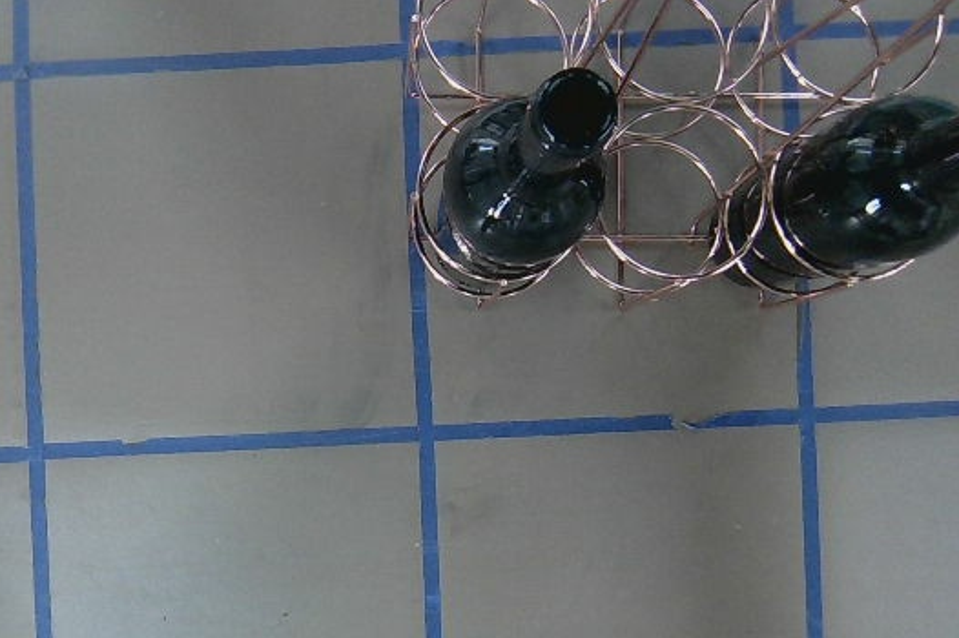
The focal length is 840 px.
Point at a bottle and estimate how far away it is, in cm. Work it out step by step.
Position in the image: (507, 232)
Opposite edges: (448, 158), (604, 183)
Size in the image = sqrt((604 - 448)**2 + (183 - 158)**2) = 158 px
Physical size ~ 6.8 cm
Distance = focal length * physical size / size in the image = 840 * 6.8 / 158 = 36.2 cm
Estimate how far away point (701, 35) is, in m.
0.521
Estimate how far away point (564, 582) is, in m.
0.525
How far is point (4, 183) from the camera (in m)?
0.524
